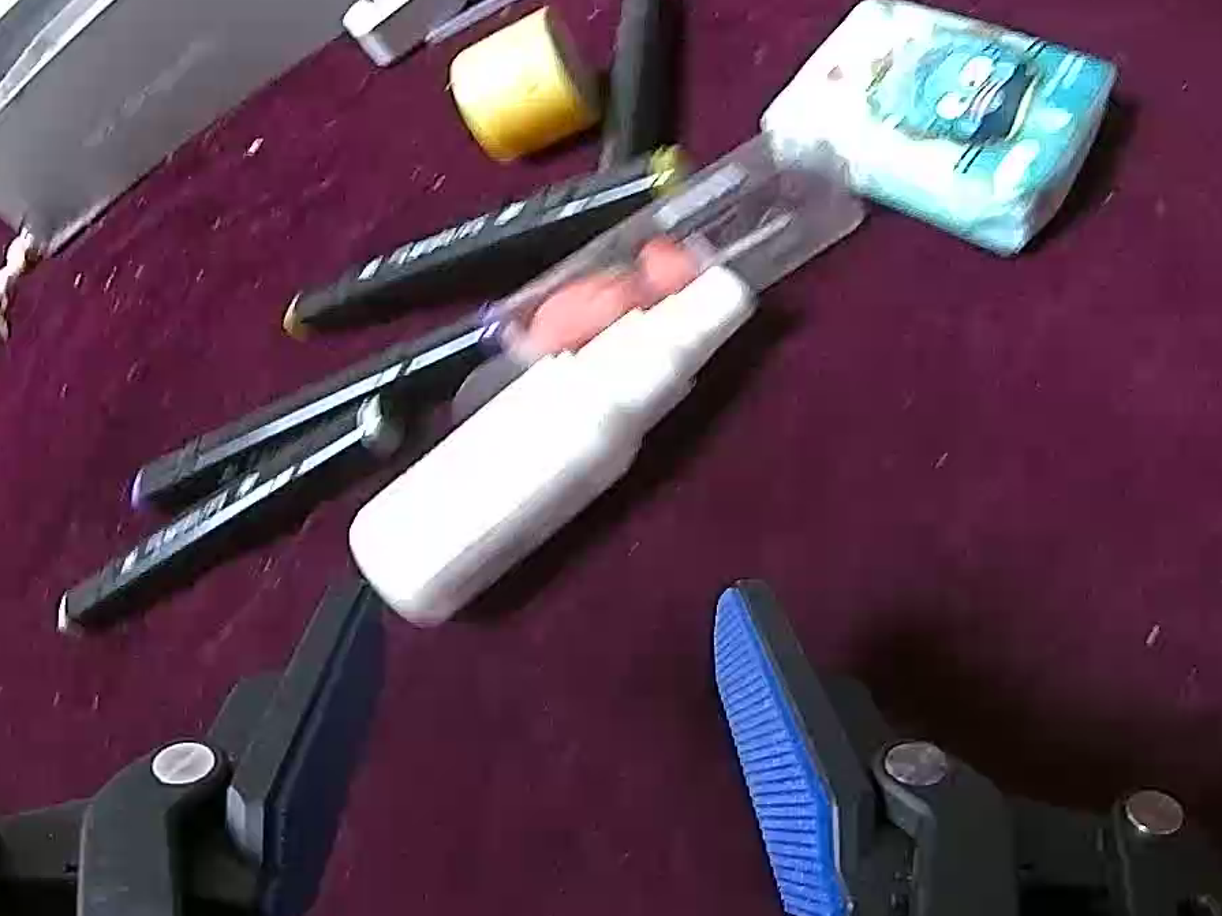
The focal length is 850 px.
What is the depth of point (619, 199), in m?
0.20
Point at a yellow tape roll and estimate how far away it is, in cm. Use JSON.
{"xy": [522, 90], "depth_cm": 23.9}
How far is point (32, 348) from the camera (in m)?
0.41
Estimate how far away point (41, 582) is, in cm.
28.7
